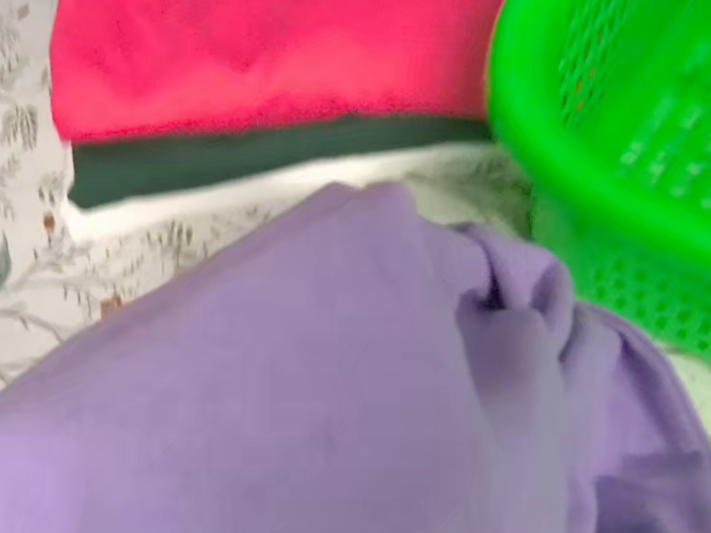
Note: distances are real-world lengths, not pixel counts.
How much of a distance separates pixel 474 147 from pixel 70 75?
0.577 ft

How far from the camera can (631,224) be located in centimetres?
21.0

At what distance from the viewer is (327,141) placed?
299 mm

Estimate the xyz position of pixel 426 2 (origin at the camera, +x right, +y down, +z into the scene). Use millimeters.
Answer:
(22, -92, 295)

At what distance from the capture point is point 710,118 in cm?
35.5

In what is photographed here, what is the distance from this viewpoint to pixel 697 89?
36.3 cm

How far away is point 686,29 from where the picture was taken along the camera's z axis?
378 mm

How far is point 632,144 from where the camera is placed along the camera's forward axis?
0.35m

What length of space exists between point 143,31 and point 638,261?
20.4cm

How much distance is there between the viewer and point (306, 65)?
28.1cm

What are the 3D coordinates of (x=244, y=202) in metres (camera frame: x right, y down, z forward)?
(-0.054, -0.027, 0.319)

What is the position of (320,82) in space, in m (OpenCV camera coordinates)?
(-0.017, -0.065, 0.282)

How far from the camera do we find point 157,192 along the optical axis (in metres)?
0.30

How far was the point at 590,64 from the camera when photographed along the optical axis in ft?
0.98

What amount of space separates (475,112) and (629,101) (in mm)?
90
